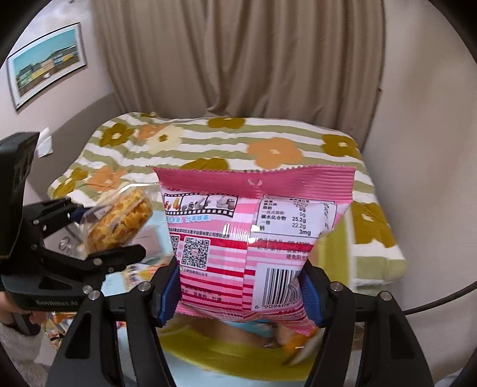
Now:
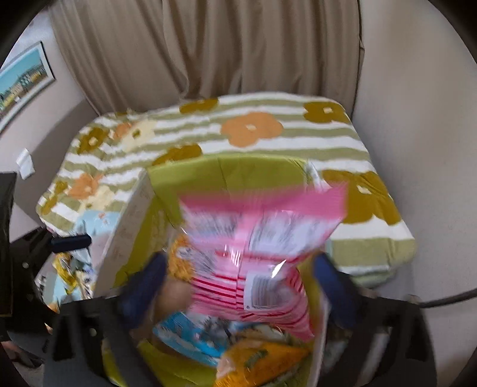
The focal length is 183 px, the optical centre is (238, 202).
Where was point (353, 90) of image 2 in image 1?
[366, 127]
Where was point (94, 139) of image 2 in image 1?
[118, 134]
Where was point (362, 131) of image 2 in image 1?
[369, 166]
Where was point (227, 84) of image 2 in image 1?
[252, 107]
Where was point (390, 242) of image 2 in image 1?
[386, 261]
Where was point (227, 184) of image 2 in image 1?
hidden
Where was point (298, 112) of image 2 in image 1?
[317, 143]
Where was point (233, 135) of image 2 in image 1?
[259, 156]
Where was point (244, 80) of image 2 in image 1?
[270, 105]
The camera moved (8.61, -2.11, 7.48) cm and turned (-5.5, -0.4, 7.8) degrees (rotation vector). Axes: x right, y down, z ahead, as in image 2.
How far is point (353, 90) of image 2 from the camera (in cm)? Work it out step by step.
Match in image 1: (366, 127)
Lens distortion: too large to triangulate
Depth ≈ 76.8 cm
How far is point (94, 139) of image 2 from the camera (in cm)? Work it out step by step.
Match in image 1: (118, 134)
Lens distortion: too large to triangulate
Depth ≈ 92.4 cm
